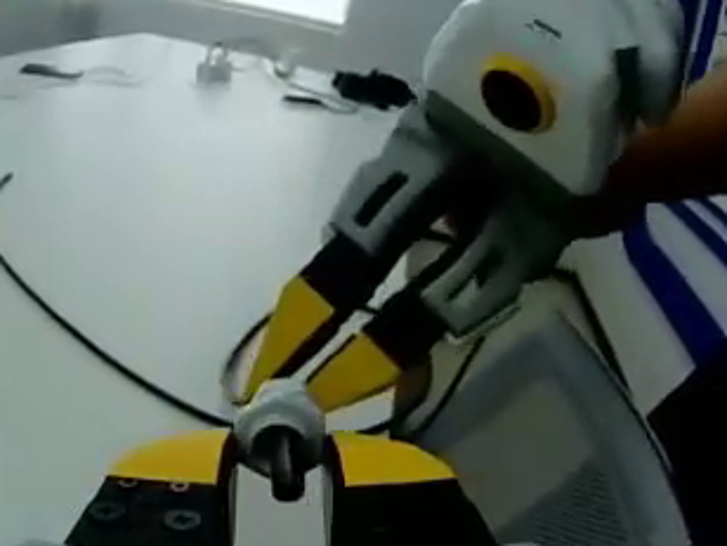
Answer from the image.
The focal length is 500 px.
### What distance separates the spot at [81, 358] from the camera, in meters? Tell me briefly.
The spot at [81, 358] lies at roughly 0.37 m from the camera.

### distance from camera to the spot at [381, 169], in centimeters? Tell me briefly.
The spot at [381, 169] lies at roughly 19 cm from the camera.

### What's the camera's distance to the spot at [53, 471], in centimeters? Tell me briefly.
The distance from the camera to the spot at [53, 471] is 27 cm.

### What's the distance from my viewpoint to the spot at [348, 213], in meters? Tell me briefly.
From the viewpoint of this photo, the spot at [348, 213] is 0.19 m away.

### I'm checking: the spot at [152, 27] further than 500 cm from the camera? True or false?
false

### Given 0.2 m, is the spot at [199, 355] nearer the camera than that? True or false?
false

